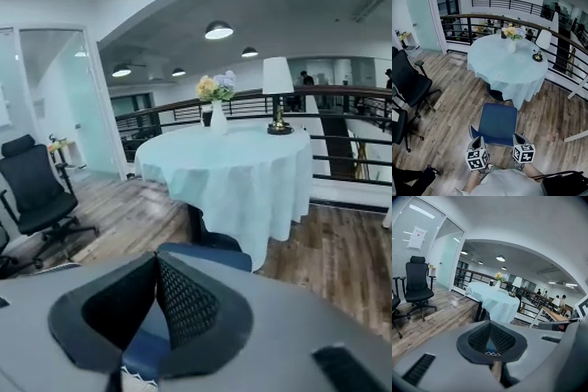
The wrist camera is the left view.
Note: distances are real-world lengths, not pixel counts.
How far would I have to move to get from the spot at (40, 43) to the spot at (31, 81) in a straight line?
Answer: 0.50 m.
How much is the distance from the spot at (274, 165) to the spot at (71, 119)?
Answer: 3.21 m.
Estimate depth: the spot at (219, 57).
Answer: 4.57 m.
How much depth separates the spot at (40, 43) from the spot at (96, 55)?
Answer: 0.59 m.
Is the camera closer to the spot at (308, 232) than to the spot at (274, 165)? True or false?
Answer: False.
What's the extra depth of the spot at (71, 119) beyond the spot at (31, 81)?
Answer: 1.13 m.
